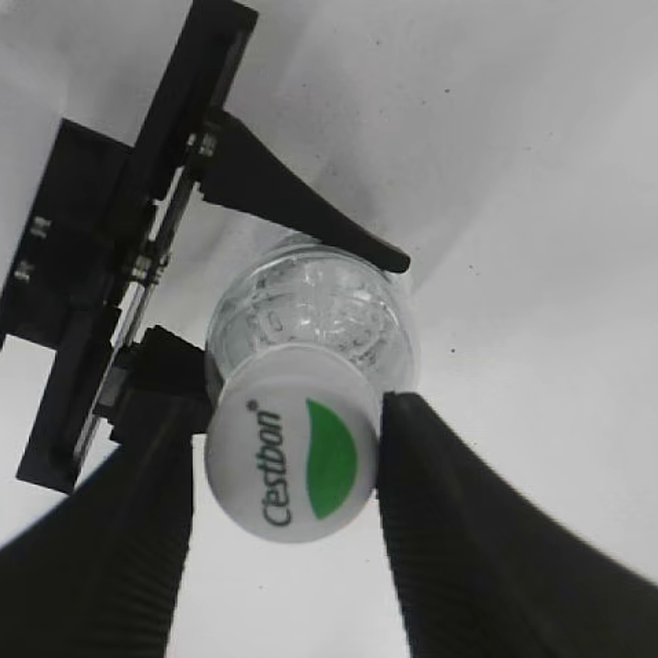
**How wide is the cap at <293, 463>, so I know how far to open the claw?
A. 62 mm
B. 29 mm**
B

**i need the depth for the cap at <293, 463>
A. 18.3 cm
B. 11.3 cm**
B

